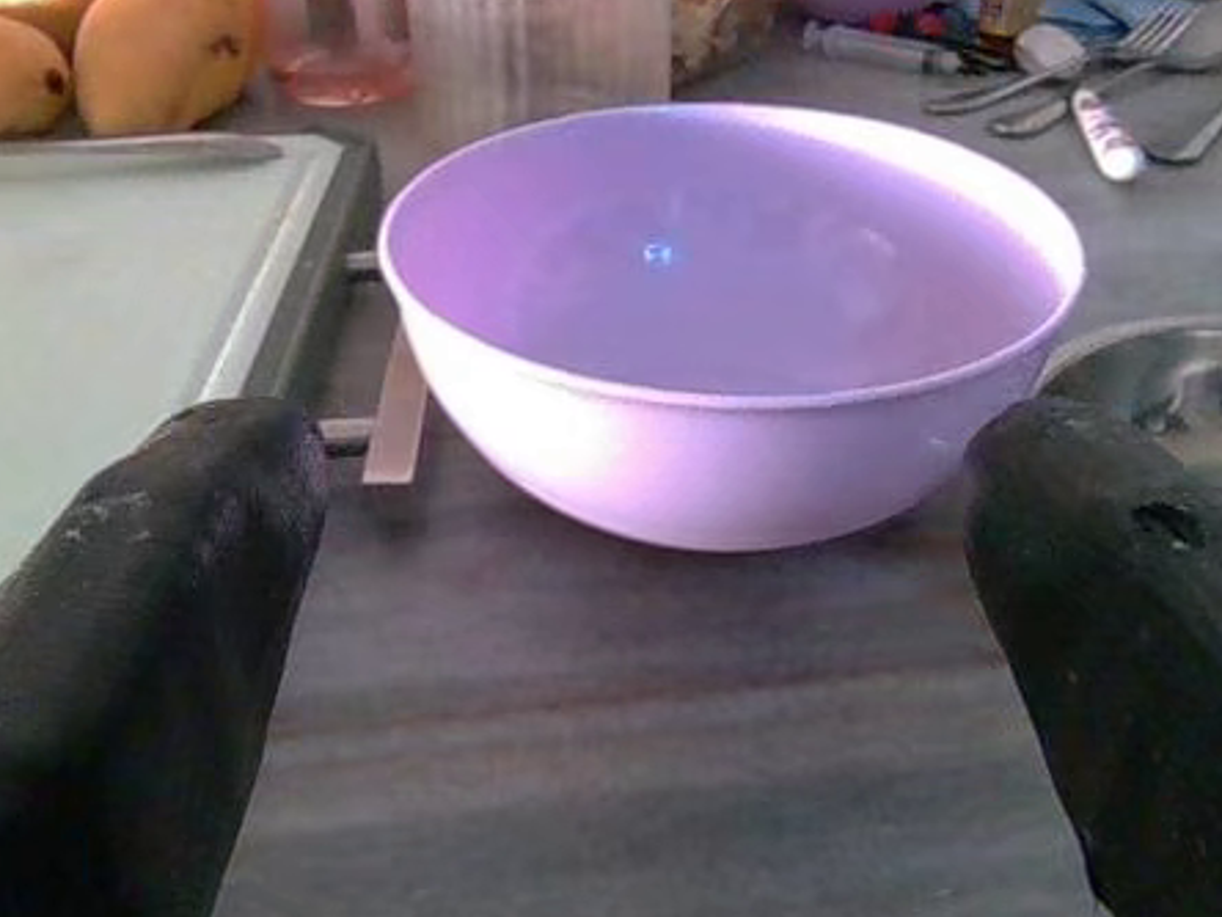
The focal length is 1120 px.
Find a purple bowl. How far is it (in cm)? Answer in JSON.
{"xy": [733, 304], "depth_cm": 26.8}
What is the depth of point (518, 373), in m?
0.18
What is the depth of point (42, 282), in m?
0.30
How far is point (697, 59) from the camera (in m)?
0.47
